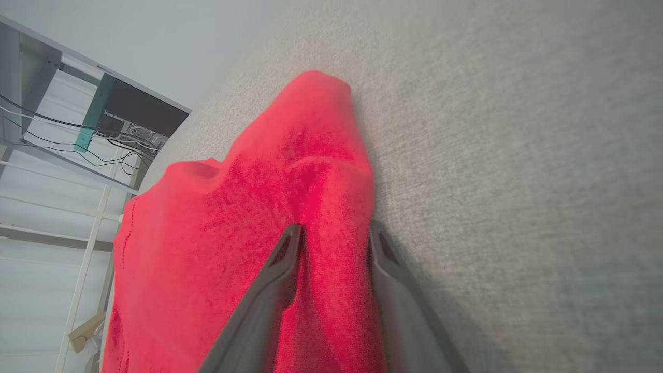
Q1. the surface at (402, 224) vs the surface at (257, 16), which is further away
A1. surface at (257, 16)

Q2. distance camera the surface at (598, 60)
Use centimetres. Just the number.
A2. 6.4

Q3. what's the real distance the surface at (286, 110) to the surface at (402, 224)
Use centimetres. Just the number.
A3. 6.9

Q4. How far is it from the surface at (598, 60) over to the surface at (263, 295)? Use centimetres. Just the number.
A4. 11.4

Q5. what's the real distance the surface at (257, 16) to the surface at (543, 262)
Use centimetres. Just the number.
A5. 63.5

